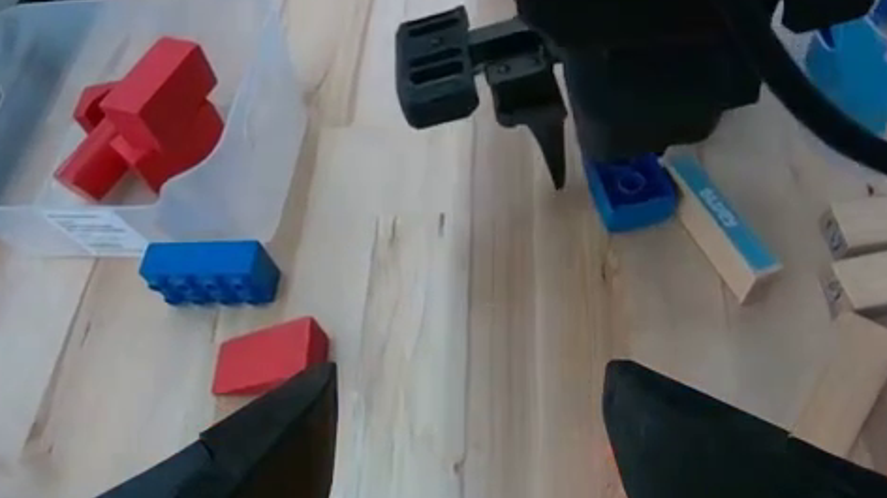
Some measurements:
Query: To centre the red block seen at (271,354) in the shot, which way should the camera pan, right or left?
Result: Left
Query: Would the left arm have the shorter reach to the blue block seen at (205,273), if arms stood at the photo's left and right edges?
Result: Yes
